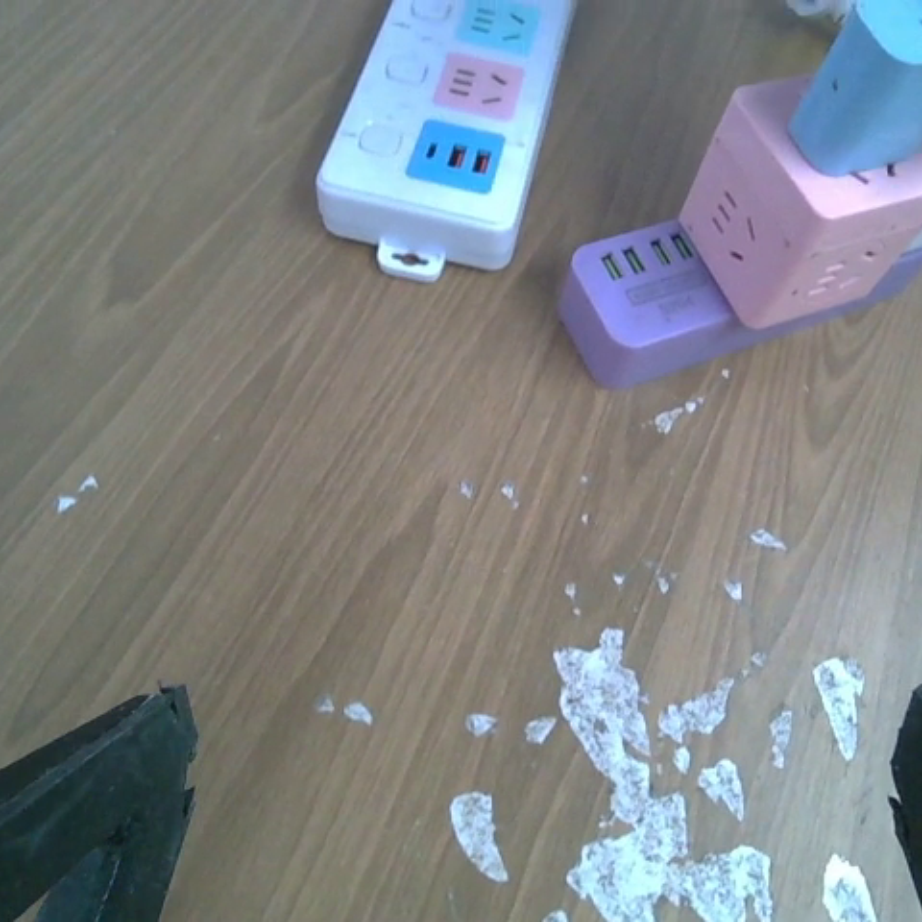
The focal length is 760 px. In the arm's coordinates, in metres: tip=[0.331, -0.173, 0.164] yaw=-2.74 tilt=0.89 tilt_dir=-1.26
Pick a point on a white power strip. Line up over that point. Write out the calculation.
White power strip: pixel (425, 177)
Spot straight below the gripper: (485, 790)
Offset right in the image ≈ -0.030 m
Offset up in the image ≈ 0.219 m
Image right, in the arm's axes = (cos(yaw), sin(yaw)) = (cos(-2.74), sin(-2.74)) = (-0.920, -0.391)
Image up, in the arm's axes = (-sin(yaw), cos(yaw)) = (0.391, -0.920)
Move = offset right · image right + offset up · image up = -0.030 · (-0.920, -0.391) + 0.219 · (0.391, -0.920) = (0.113, -0.190) m
New position = tip + move = (0.331, -0.173) + (0.113, -0.190) = (0.444, -0.363) m
Length of the move = √(0.113² + (-0.190)²) = 0.221 m
Lined up before the move (within 0.02 m)? 0.221 ≥ 0.02, so no
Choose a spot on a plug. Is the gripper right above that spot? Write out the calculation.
Plug: pixel (796, 241)
Spot straight below the gripper: (485, 790)
Offset right in the image ≈ 0.092 m
Offset up in the image ≈ 0.158 m
Image right, in the arm's axes = (cos(yaw), sin(yaw)) = (cos(-2.74), sin(-2.74)) = (-0.920, -0.391)
Image up, in the arm's axes = (-sin(yaw), cos(yaw)) = (0.391, -0.920)
Move = offset right · image right + offset up · image up = 0.092 · (-0.920, -0.391) + 0.158 · (0.391, -0.920) = (-0.023, -0.181) m
New position = tip + move = (0.331, -0.173) + (-0.023, -0.181) = (0.308, -0.354) m
Length of the move = √((-0.023)² + (-0.181)²) = 0.182 m
Lined up (within 0.02 m)? 0.182 ≥ 0.02, so no
